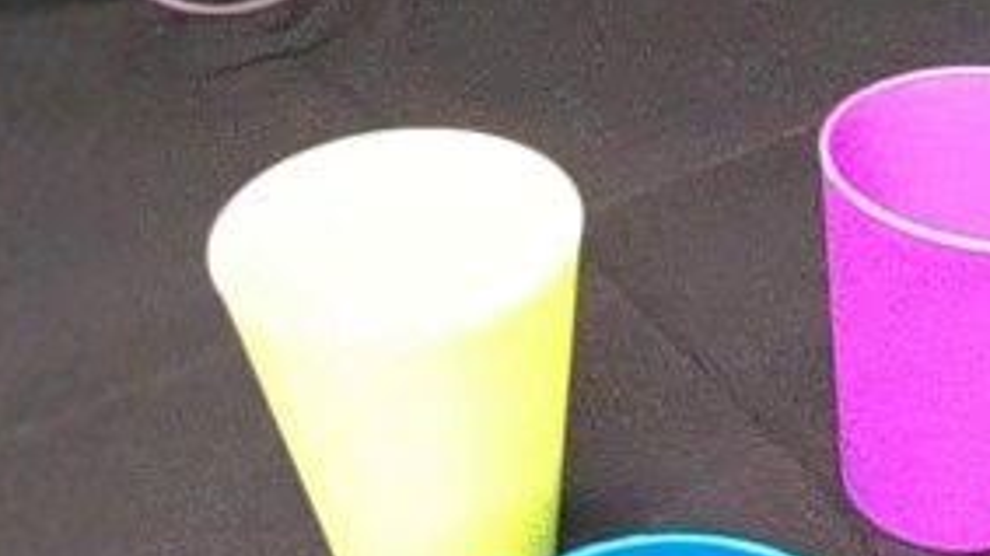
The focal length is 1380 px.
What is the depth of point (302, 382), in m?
0.22
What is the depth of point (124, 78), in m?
0.46
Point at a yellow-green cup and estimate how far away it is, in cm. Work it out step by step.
Location: (393, 271)
Edges: (283, 433), (572, 307)
Apparent size = √((572 - 283)² + (433 - 307)²) = 315 px
True size ≈ 5.4 cm
Distance = focal length · true size / apparent size = 1380 · 5.4 / 315 = 23.7 cm
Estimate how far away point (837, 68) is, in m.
0.44
